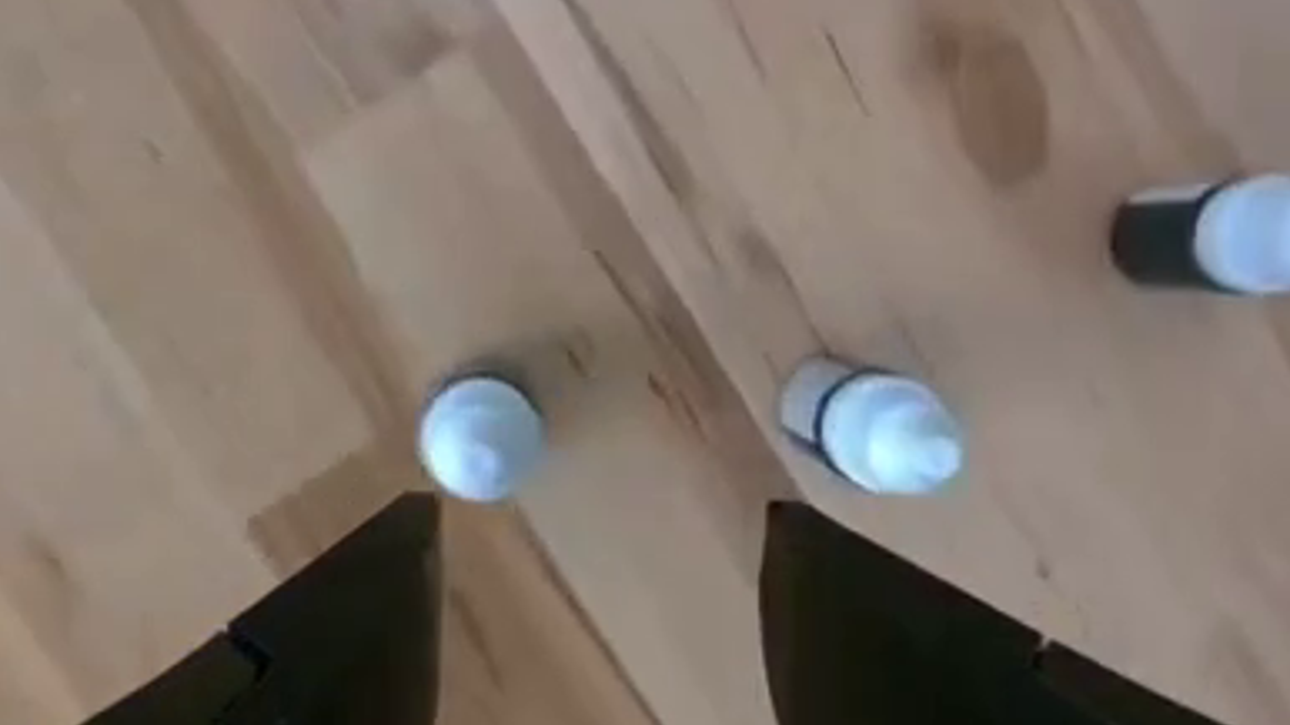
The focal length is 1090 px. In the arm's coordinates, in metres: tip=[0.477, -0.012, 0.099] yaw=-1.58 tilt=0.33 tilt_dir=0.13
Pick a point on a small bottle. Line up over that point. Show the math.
Small bottle: at (1268, 235)
Going straight down, the gripper lands at: (605, 462)
Offset right in the picture ~ 0.095 m
Offset up in the picture ~ 0.037 m
Picture right, in the arm's axes = (cos(yaw), sin(yaw)) = (cos(-1.58), sin(-1.58)) = (-0.009, -1.000)
Picture up, in the arm's axes = (-sin(yaw), cos(yaw)) = (1.000, -0.009)
Move = offset right * picture right + offset up * picture up = 0.095 * (-0.009, -1.000) + 0.037 * (1.000, -0.009) = (0.036, -0.095) m
Goal = tip + move = (0.477, -0.012) + (0.036, -0.095) = (0.513, -0.107) m
Length of the move = sqrt(0.036**2 + (-0.095)**2) = 0.102 m
Already lined up (within 0.02 m)? 0.102 >= 0.02, so no
